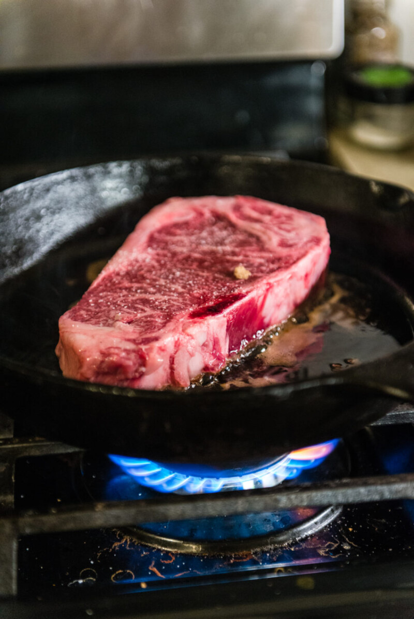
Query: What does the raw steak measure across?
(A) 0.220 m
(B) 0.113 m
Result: (B) 0.113 m
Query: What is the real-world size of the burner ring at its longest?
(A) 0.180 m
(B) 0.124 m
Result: (B) 0.124 m
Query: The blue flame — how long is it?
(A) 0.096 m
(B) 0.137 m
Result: (B) 0.137 m
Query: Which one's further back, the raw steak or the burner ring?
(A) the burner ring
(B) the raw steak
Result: (B) the raw steak
